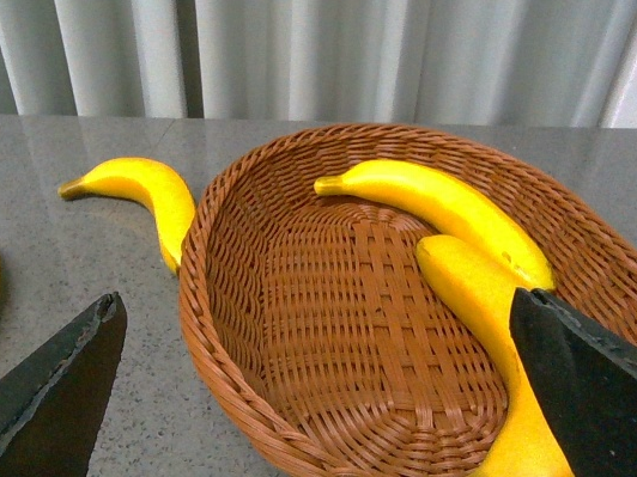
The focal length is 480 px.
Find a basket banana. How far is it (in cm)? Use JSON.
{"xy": [423, 190], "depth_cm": 37.2}
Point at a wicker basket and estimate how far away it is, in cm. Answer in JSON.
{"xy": [325, 346], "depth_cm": 27.8}
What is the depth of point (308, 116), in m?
0.643
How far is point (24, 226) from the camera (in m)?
0.409
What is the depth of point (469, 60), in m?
0.610
